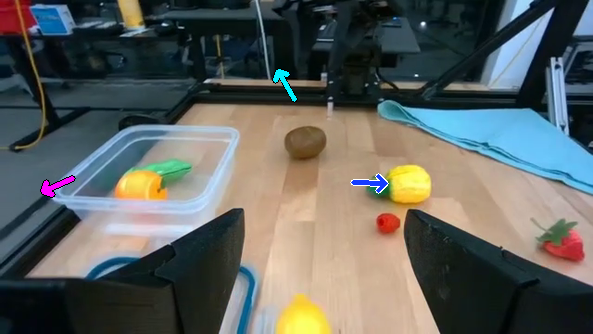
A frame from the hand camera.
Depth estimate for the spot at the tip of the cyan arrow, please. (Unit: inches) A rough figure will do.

about 38 inches

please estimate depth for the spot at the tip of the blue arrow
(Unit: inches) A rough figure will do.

about 15 inches

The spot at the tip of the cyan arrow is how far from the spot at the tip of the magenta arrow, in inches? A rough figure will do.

about 66 inches

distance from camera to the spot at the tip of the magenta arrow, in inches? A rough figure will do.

about 68 inches

